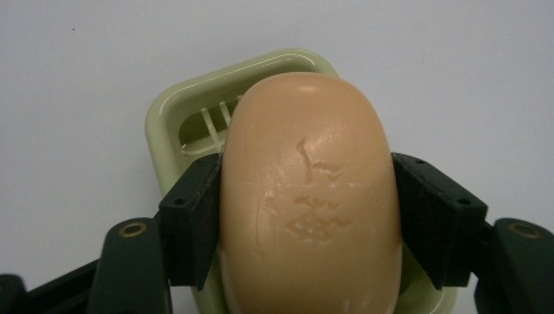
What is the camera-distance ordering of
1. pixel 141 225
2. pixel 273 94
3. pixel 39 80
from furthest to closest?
pixel 39 80 > pixel 273 94 > pixel 141 225

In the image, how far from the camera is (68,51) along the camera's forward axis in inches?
6.58

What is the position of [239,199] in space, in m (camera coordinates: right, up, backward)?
(-0.010, -0.012, -0.078)

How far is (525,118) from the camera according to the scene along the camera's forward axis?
15.6 cm

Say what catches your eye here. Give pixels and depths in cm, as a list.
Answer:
- green dish (171, 114): 11.9 cm
- soap (311, 196): 7.5 cm

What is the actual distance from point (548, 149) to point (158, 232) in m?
0.192

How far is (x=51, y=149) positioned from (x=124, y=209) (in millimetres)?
53

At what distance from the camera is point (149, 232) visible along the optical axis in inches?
2.56

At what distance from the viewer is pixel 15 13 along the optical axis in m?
0.177

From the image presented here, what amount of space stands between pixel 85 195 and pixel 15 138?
0.053 m

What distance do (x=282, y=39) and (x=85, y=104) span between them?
0.118 meters

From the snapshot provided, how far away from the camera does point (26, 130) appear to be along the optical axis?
0.481 ft

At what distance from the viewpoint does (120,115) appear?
0.496 ft

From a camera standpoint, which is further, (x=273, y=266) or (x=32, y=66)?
(x=32, y=66)

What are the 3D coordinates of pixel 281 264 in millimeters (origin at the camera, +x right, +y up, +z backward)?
(1, -27, -72)

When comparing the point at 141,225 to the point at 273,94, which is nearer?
the point at 141,225

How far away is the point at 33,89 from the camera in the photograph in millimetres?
156

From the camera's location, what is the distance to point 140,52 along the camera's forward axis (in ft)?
0.551
